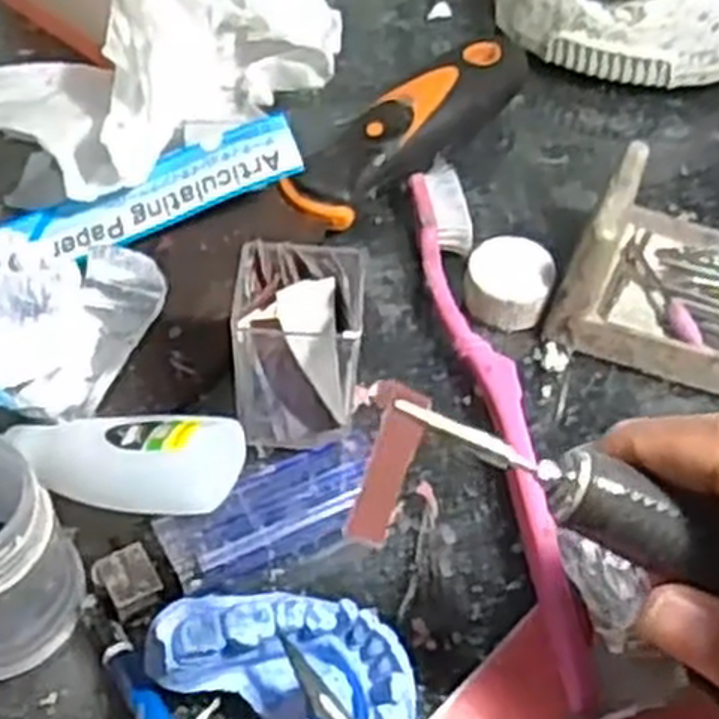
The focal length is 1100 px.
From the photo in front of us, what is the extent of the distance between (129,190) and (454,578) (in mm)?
163

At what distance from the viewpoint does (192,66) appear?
379 millimetres

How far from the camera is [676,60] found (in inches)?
16.40

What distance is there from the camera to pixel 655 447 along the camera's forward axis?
0.722ft

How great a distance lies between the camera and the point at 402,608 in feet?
0.952

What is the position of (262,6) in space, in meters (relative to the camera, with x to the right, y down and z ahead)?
(-0.033, -0.122, 0.383)

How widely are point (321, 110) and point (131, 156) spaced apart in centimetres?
9.7

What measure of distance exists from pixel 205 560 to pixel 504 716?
0.085 metres

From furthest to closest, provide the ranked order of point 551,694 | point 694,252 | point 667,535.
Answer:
1. point 694,252
2. point 551,694
3. point 667,535

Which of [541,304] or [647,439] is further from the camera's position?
[541,304]

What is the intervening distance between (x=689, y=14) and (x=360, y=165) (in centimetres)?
14.3

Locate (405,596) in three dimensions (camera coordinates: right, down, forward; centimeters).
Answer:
(1.2, 6.3, 29.3)

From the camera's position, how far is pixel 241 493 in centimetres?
29.6

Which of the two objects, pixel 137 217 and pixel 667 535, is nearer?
pixel 667 535

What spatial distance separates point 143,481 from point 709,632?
0.471ft

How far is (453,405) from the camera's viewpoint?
33.7 cm

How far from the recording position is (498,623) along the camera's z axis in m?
0.288

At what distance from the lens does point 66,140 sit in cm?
35.6

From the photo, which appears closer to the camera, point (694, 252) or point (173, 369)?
point (173, 369)

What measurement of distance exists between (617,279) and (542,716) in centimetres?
15.1

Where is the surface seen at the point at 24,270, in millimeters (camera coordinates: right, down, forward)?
(-101, -27, 336)

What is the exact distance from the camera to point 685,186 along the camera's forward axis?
1.322 feet

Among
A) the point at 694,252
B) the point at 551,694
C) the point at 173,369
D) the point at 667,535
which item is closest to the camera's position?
the point at 667,535
